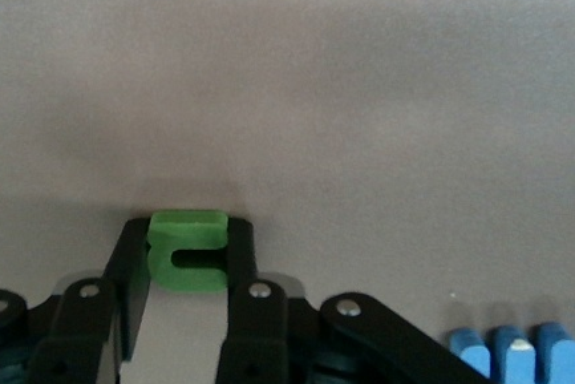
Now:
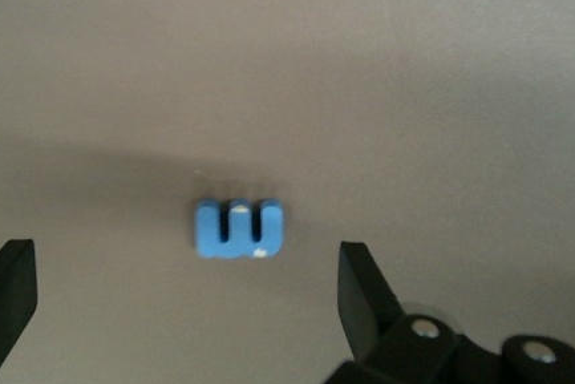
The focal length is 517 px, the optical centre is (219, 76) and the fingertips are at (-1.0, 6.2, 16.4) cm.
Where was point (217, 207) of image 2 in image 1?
[481, 340]
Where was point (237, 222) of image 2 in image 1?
[513, 363]
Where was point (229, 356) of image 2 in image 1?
out of view
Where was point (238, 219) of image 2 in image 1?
[515, 360]
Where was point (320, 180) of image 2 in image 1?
out of view
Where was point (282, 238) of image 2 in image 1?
out of view
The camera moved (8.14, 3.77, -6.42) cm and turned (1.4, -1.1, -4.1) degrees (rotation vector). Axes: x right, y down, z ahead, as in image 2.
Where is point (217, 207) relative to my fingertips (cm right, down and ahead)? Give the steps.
Same point in image 1: (481, 340)
Lens distortion: small
With the camera's turn undone = (481, 340) rotated by (-1.4, 1.1, 4.1) degrees = (477, 378)
Disparity in x = 477 - 217 = 260 px
Pixels from centre = 477 - 219 = 258 px
Depth = (focal length * move right - pixels from centre * move ahead) / disparity = (517 * 8.14 - 258 * (-6.42)) / 260 = (4208.38 - (-1656.36)) / 260 = 5864.74 / 260 = 22.6 cm
Right of the camera = (x - centre x) * depth / focal length = (217 - 219) * 22.6 / 517 = -0.1 cm
Down from the camera = (y - centre y) * depth / focal length = (207 - 76) * 22.6 / 517 = 5.7 cm
From the fingertips = (right, down, depth) - fingertips = (-0.1, 5.7, 22.6) - (-1.0, 6.2, 16.4) = (0.9, -0.5, 6.2) cm
Between the fingers? no
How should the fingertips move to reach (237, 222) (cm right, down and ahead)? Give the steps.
Same point in image 1: (513, 363)
Lens distortion: small
With the camera's turn undone = (513, 363) rotated by (-1.4, 1.1, 4.1) degrees = (508, 404)
Disparity in x = 508 - 237 = 271 px
Pixels from centre = 508 - 219 = 289 px
Depth = (focal length * move right - pixels from centre * move ahead) / disparity = (517 * 8.14 - 289 * (-6.42)) / 271 = (4208.38 - (-1855.38)) / 271 = 6063.76 / 271 = 22.4 cm
Right of the camera = (x - centre x) * depth / focal length = (237 - 219) * 22.4 / 517 = 0.8 cm
Down from the camera = (y - centre y) * depth / focal length = (222 - 76) * 22.4 / 517 = 6.3 cm
From the fingertips = (right, down, depth) - fingertips = (0.8, 6.3, 22.4) - (-1.0, 6.2, 16.4) = (1.8, 0.1, 6.0) cm
Between the fingers? no
